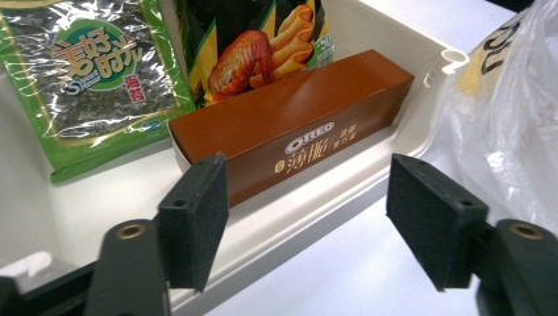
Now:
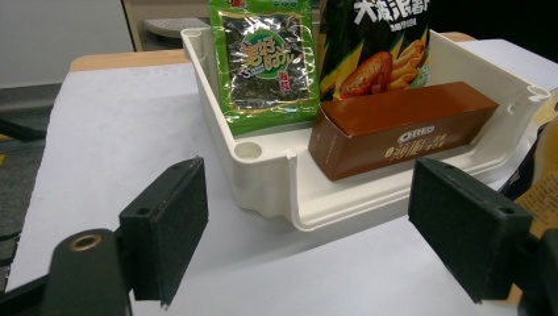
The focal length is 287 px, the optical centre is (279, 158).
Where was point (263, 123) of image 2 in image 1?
[116, 150]
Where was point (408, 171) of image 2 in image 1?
[316, 180]
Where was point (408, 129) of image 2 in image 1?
[295, 136]
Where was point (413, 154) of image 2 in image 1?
[318, 157]
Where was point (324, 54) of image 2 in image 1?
[181, 42]
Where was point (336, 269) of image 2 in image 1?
out of view
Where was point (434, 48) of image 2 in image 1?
[335, 8]
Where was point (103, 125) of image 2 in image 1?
out of view
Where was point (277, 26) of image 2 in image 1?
[105, 12]
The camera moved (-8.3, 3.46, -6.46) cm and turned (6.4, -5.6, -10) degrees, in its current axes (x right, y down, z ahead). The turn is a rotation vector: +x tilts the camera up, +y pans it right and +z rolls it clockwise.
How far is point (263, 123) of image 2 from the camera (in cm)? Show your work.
Same point in image 1: (116, 150)
Lens distortion: small
With the camera's turn undone = (116, 150) rotated by (-6.4, 5.6, 10) degrees = (152, 157)
Shift in x = 152 − 263 = -111 px
Pixels from centre = 152 − 279 = -127 px
Depth = (focal length × move right − pixels from centre × move ahead) ÷ shift = (287 × (-8.3) − (-127) × (-6.46)) ÷ (-111) = (-2382.1 − 820.42) ÷ (-111) = -3202.52 ÷ (-111) = 28.9 cm
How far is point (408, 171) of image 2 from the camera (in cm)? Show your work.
Same point in image 1: (316, 180)
Lens distortion: small
With the camera's turn undone = (316, 180) rotated by (-6.4, 5.6, 10) degrees = (338, 222)
Shift in x = 338 − 408 = -70 px
Pixels from centre = 338 − 279 = 59 px
Depth = (focal length × move right − pixels from centre × move ahead) ÷ shift = (287 × (-8.3) − 59 × (-6.46)) ÷ (-70) = (-2382.1 − (-381.14)) ÷ (-70) = -2000.96 ÷ (-70) = 28.6 cm
